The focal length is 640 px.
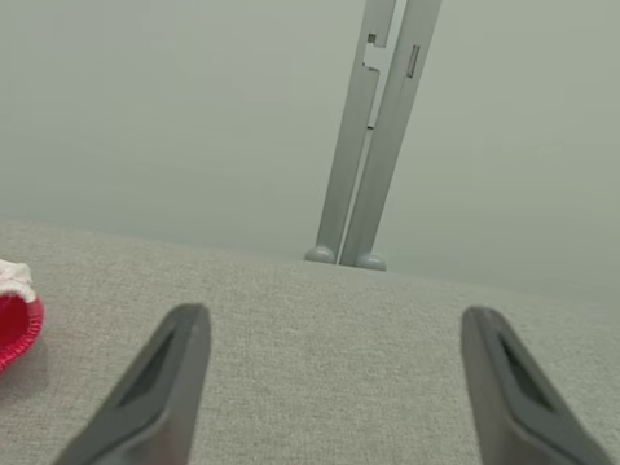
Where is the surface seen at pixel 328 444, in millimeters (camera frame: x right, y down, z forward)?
(9, 101, 293)

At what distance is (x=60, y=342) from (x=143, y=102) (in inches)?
18.20

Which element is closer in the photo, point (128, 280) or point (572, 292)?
point (128, 280)

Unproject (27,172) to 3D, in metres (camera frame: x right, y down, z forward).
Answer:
(-0.335, -0.070, 0.759)

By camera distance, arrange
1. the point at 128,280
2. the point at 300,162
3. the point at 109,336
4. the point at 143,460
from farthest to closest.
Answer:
the point at 300,162 > the point at 128,280 > the point at 109,336 > the point at 143,460

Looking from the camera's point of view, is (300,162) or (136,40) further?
(300,162)

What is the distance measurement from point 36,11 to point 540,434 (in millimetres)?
740

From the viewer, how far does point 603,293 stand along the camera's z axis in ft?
2.909

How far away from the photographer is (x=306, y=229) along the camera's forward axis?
0.819 meters

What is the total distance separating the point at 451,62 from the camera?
0.745 meters

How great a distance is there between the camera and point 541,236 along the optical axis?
842 millimetres

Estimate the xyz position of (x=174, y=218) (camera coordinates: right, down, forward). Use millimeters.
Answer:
(-170, -17, 798)

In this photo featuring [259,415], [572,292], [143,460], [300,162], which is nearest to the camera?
[143,460]

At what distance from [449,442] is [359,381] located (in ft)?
0.196

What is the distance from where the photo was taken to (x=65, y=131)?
0.744 m

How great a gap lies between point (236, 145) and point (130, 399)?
2.291 feet

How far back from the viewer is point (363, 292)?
457 mm

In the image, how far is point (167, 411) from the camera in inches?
3.14

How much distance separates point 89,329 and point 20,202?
496 mm

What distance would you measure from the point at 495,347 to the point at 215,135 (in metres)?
0.695

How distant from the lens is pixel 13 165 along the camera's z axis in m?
0.754

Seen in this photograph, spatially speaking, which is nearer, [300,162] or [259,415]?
[259,415]

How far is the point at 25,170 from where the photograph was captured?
2.487ft
